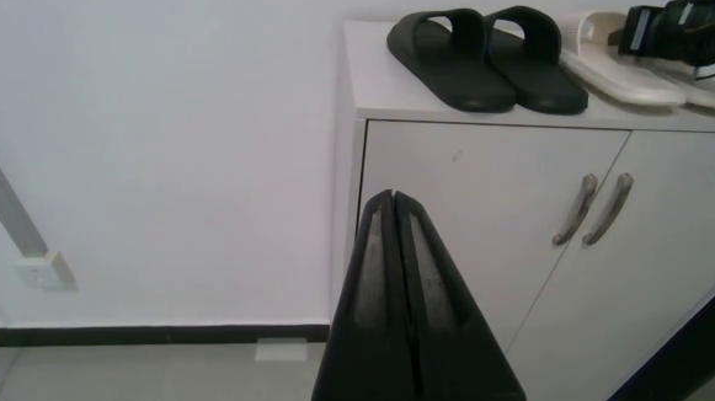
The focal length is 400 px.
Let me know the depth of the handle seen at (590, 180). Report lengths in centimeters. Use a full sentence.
The handle seen at (590, 180) has a depth from the camera of 35.3 centimeters.
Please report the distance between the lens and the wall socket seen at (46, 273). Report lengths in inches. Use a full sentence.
The wall socket seen at (46, 273) has a depth from the camera of 25.5 inches.
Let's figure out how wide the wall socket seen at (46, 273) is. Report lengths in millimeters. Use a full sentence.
Measured across, the wall socket seen at (46, 273) comes to 71 millimeters.
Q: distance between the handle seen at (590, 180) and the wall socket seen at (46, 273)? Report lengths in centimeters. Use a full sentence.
As the crow flies, the handle seen at (590, 180) to the wall socket seen at (46, 273) is 78.5 centimeters.
